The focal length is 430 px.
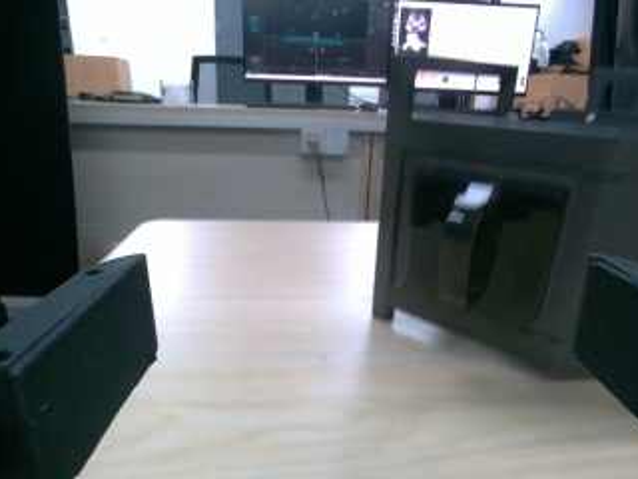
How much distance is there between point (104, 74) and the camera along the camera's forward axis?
336.1cm

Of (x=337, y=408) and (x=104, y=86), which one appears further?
(x=104, y=86)

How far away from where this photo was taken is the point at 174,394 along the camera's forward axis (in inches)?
7.92

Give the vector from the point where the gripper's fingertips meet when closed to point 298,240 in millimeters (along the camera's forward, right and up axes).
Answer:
(317, -30, 7)

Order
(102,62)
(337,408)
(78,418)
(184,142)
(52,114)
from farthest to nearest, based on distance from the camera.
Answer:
1. (102,62)
2. (184,142)
3. (52,114)
4. (337,408)
5. (78,418)

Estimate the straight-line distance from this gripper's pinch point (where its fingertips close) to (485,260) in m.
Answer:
0.125

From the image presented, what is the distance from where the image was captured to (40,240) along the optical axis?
1.218 metres

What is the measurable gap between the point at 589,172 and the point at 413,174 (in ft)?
0.270

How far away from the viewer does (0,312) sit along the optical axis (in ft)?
4.020

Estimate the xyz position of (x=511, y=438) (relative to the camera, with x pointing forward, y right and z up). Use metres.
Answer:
(0.180, 0.081, -0.083)

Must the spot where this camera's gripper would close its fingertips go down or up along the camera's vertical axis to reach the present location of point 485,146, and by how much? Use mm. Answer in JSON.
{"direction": "up", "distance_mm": 53}

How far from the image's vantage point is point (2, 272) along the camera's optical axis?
1.204m

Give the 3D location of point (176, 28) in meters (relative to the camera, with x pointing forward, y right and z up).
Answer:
(3.440, -1.135, 1.675)

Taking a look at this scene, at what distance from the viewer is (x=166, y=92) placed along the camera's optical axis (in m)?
1.552

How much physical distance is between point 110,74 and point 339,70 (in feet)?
7.869

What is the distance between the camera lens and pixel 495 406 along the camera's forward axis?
200 millimetres

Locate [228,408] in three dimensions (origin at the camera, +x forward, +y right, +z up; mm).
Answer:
(193, -40, -75)

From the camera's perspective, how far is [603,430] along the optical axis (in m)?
0.187

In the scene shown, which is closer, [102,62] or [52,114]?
[52,114]

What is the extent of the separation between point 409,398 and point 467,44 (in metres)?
1.871

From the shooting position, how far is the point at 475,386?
21.4 cm

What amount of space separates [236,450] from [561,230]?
16.8 cm

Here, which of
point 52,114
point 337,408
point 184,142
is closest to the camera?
point 337,408

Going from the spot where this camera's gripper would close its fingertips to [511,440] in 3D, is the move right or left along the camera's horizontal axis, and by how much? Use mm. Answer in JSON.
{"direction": "right", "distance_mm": 70}

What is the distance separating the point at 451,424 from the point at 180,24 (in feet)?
12.719

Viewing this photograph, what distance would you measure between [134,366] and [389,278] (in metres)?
0.195

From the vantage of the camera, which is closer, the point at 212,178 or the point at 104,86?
the point at 212,178
